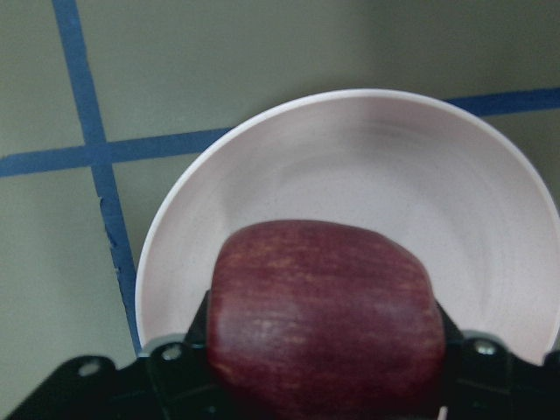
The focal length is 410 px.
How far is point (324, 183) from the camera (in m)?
0.196
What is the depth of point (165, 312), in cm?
19.7
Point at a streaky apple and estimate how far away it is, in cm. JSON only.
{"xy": [324, 315], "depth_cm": 10.8}
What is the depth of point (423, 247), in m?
0.208
